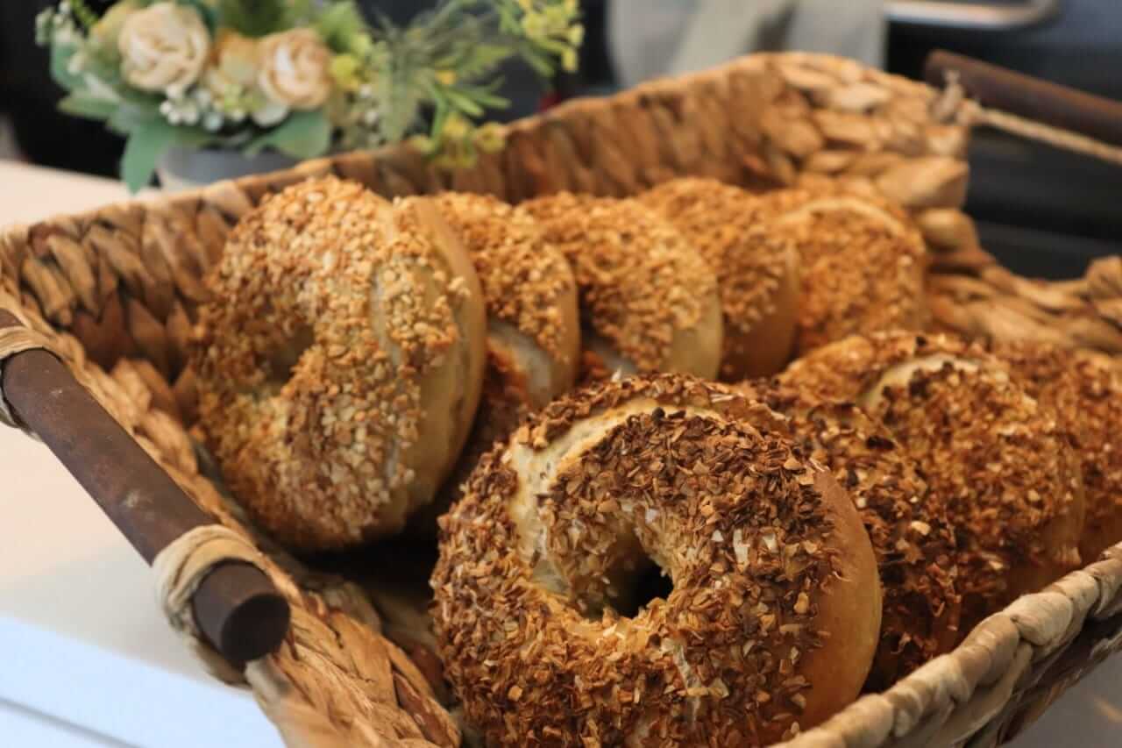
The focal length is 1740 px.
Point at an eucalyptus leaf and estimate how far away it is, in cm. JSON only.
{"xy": [296, 136], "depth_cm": 77.1}
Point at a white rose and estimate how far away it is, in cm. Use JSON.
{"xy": [295, 68], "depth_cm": 76.2}
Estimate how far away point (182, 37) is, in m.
0.76
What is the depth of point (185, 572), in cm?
43.3
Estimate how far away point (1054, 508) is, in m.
0.57
